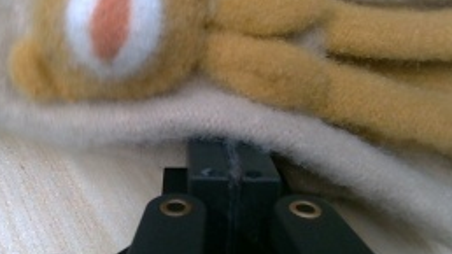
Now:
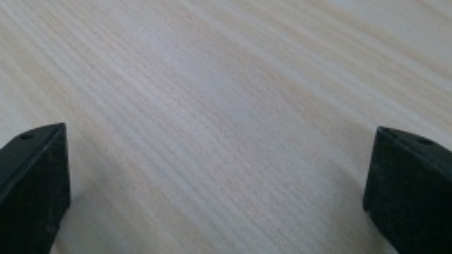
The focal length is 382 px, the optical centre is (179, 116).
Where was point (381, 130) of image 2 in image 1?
on the gripper
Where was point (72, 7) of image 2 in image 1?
hidden
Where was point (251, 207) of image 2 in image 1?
out of view
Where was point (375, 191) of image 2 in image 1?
on the gripper
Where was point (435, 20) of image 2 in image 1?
out of view
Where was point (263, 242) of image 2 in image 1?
out of view
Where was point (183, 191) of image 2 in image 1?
out of view
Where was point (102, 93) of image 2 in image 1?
hidden
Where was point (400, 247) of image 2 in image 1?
on the gripper
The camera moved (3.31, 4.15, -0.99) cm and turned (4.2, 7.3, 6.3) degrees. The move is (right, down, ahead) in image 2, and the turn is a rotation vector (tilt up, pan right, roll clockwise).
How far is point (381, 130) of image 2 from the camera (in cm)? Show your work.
In image 1: it moves with the camera, so can't triangulate
Depth ≈ 8.3 cm
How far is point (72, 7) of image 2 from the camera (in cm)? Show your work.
In image 1: hidden, so can't triangulate
Depth ≈ 13.6 cm
